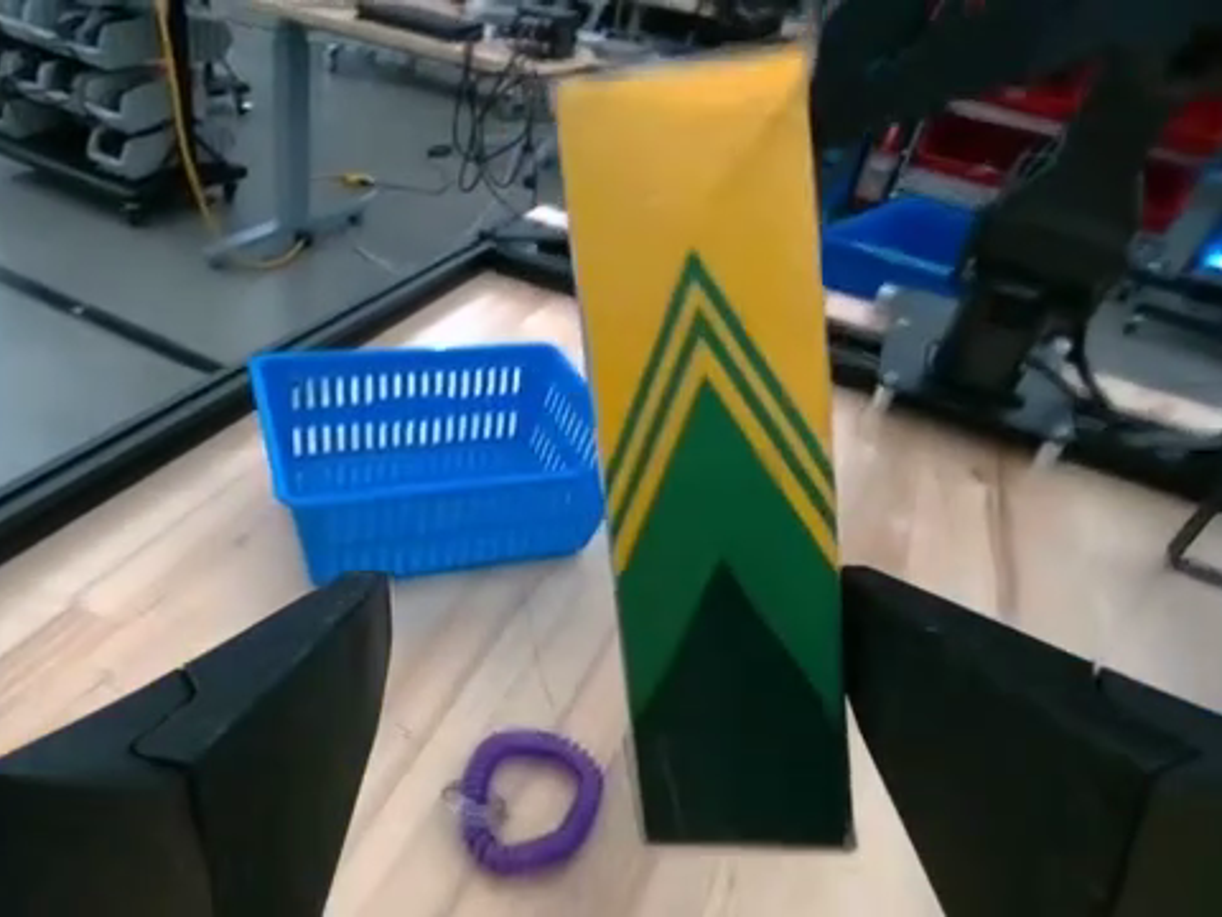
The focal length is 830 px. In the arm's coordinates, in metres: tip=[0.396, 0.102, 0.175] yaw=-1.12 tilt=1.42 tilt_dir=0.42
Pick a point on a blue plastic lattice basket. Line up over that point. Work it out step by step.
Blue plastic lattice basket: at (431, 459)
Spot straight below the gripper: (620, 609)
Gap right in the image ≈ -0.049 m
Gap up in the image ≈ 0.289 m
Image right, in the arm's axes = (cos(yaw), sin(yaw)) = (cos(-1.12), sin(-1.12)) = (0.436, -0.900)
Image up, in the arm's axes = (-sin(yaw), cos(yaw)) = (0.900, 0.436)
Move = gap right * image right + gap up * image up = -0.049 * (0.436, -0.900) + 0.289 * (0.900, 0.436) = (0.239, 0.170) m
New position = tip + move = (0.396, 0.102) + (0.239, 0.170) = (0.635, 0.272) m
Distance to move = sqrt(0.239^2 + 0.170^2) = 0.293 m
Already lined up (within 0.02 m)? 0.293 >= 0.02, so no
